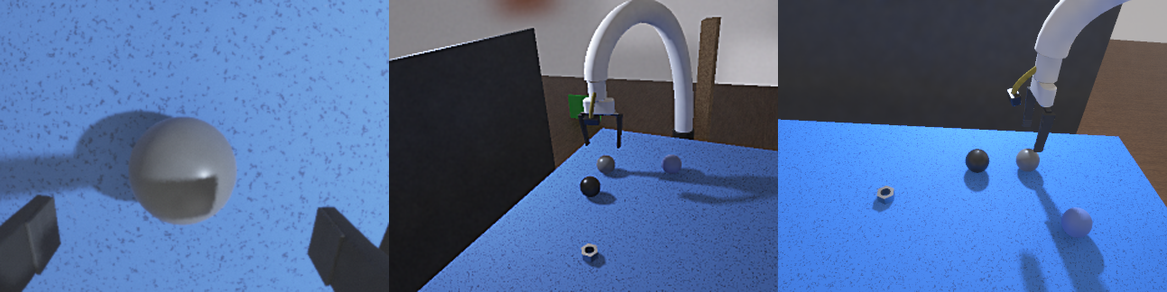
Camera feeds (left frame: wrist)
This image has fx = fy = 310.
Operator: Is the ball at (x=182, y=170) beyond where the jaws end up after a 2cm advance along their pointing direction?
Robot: yes
